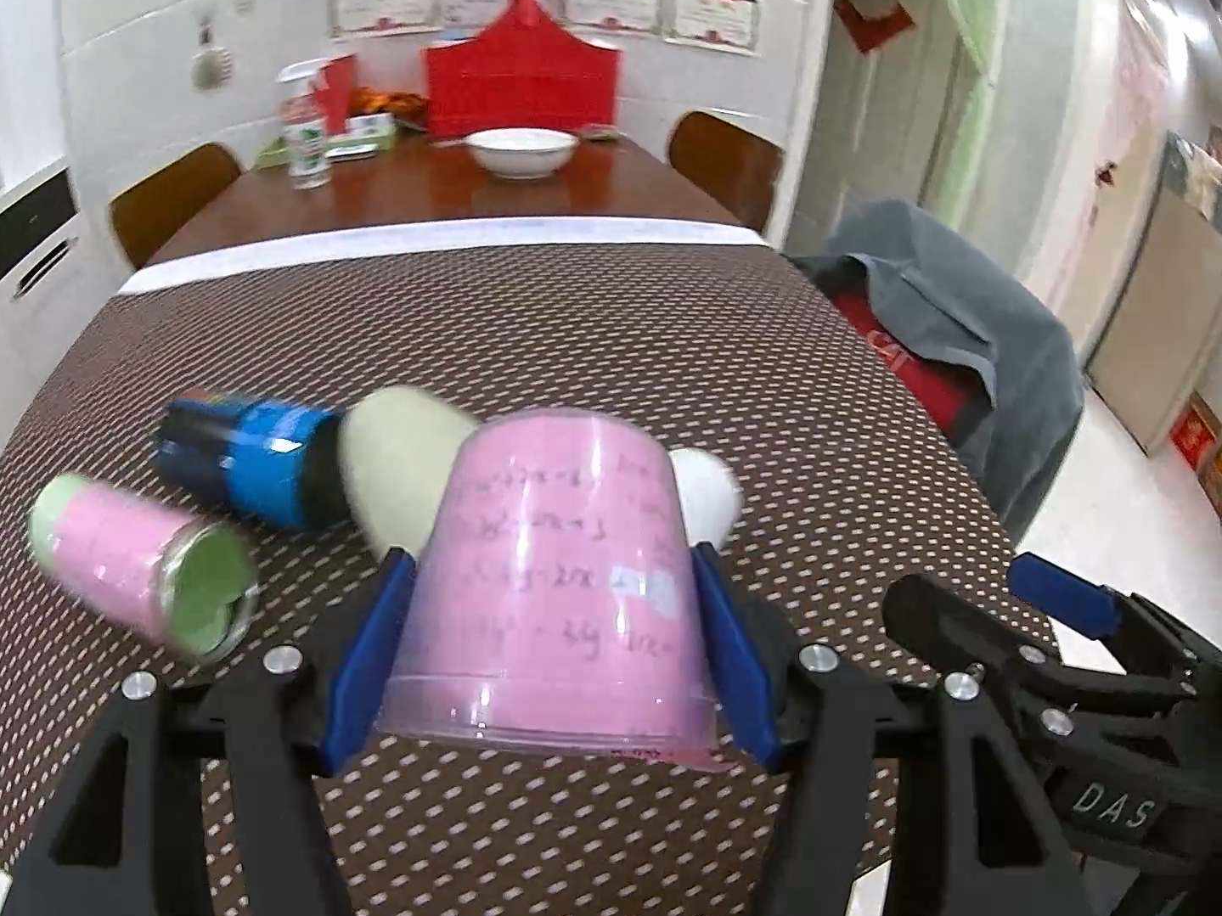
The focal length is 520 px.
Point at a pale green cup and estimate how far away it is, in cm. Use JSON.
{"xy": [407, 475], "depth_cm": 21.0}
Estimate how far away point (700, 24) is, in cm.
102.3
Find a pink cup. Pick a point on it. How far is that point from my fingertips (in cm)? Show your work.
Where the fingertips would meet: at (544, 558), depth: about 13.1 cm
Pink cup: at (554, 576), depth: about 8.4 cm
Ahead = object depth - fingertip depth = 8.4 - 13.1 = -4.7 cm
Right of the fingertips: about 0.2 cm
Down from the fingertips: about -0.9 cm
Straight-line distance = sqrt(ahead^2 + right^2 + down^2) = sqrt((-4.7)^2 + 0.2^2 + (-0.9)^2) = 4.8 cm
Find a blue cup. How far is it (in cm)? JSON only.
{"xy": [255, 458], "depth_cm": 22.7}
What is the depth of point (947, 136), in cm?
135.0
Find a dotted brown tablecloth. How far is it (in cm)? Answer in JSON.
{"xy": [543, 329], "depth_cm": 41.7}
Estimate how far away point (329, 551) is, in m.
0.259
